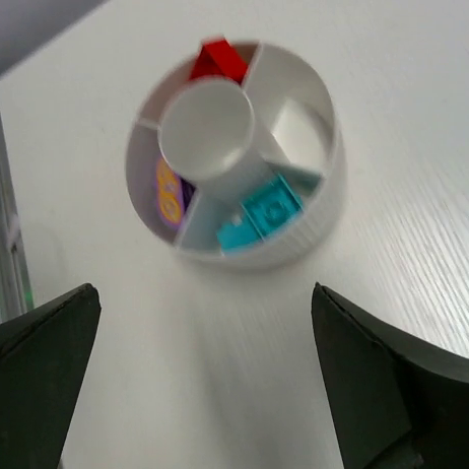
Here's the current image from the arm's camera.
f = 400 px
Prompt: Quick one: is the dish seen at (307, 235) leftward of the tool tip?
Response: No

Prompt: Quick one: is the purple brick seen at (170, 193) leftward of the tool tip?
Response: Yes

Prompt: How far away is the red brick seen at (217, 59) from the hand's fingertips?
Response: Roughly 17.5cm

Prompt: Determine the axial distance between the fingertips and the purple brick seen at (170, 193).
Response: Roughly 11.8cm

